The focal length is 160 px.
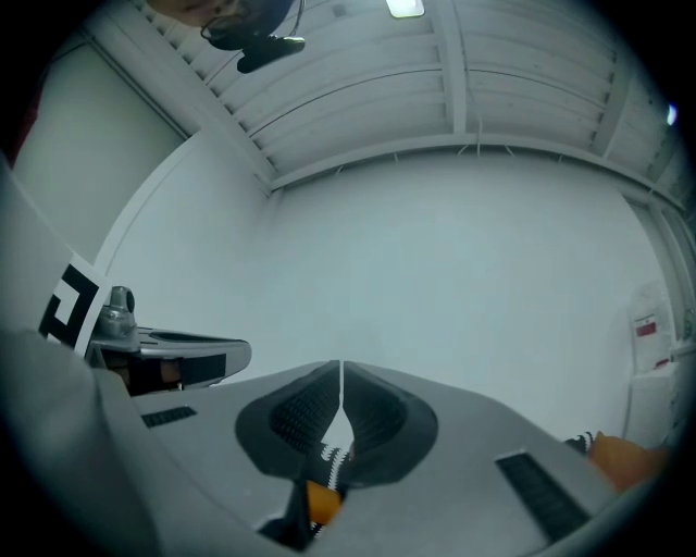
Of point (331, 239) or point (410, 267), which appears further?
point (331, 239)

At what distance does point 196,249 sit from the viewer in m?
0.984

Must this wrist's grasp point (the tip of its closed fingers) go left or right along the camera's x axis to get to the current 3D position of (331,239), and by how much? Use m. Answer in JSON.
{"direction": "left", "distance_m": 0.111}

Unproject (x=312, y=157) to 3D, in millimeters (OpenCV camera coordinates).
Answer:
(-373, -1307, 1497)

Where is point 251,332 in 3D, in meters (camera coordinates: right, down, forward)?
(-0.690, 0.380, 1.057)

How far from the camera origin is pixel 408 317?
0.767 meters

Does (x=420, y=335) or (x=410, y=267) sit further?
(x=410, y=267)

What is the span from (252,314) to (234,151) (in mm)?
1613

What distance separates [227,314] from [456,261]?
169.6 cm

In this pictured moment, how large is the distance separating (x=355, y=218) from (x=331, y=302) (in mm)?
642

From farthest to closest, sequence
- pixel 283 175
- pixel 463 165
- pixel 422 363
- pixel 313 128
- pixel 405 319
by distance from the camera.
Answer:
pixel 283 175 > pixel 313 128 > pixel 463 165 > pixel 405 319 > pixel 422 363

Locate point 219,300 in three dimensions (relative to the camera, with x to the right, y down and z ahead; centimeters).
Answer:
(-105.2, 17.3, 114.1)

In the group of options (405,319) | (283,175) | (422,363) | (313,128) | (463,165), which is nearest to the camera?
(422,363)

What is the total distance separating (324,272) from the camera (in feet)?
3.443

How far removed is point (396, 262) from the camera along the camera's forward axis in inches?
35.66

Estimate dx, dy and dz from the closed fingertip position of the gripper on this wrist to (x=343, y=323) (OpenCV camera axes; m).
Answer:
(-0.017, 0.185, 0.761)

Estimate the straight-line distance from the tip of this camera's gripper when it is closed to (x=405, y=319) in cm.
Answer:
73.7

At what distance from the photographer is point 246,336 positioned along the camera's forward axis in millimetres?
1060

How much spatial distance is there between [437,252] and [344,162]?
4.022 ft

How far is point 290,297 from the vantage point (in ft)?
3.474

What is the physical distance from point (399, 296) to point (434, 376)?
1.372 ft

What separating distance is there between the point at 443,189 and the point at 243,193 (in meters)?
1.789

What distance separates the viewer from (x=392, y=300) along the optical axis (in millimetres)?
828

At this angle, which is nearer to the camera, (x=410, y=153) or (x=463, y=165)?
(x=463, y=165)

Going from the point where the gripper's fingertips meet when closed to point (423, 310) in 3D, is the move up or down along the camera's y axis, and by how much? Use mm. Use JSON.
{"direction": "down", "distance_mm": 98}

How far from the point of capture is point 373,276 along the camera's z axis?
0.919 meters

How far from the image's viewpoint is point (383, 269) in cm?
91.9
